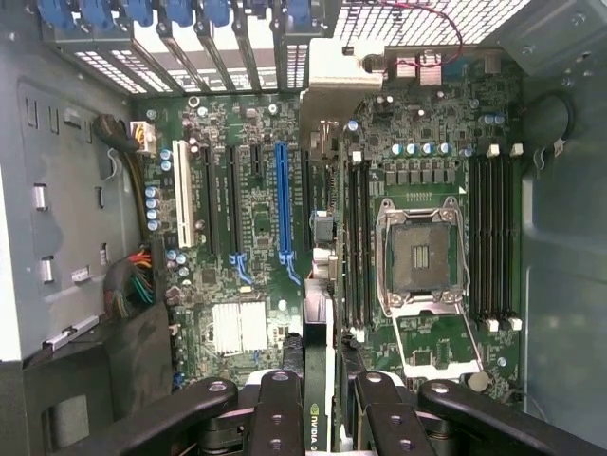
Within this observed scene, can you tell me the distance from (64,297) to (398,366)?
265 mm

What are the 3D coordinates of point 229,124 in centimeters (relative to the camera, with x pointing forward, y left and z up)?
(31.0, 6.1, 8.9)

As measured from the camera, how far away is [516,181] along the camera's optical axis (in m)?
0.322

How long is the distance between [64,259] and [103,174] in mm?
76

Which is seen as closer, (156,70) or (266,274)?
(156,70)

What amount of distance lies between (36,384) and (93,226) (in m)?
0.103

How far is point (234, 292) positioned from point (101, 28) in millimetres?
208

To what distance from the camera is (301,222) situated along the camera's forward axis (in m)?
0.316

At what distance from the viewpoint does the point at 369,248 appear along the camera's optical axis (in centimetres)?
32.0

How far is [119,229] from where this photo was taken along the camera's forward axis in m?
0.278

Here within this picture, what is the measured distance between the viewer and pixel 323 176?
314 millimetres

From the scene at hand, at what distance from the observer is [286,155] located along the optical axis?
12.20 inches

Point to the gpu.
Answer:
(315, 420)

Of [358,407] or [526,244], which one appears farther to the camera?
[526,244]

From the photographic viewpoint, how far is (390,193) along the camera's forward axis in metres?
0.318

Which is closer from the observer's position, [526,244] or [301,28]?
[301,28]

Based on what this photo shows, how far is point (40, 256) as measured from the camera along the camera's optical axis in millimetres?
190

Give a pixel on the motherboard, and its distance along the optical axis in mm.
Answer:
(257, 190), 314 mm

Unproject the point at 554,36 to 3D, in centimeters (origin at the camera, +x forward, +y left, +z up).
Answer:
(22.5, -15.3, 11.9)
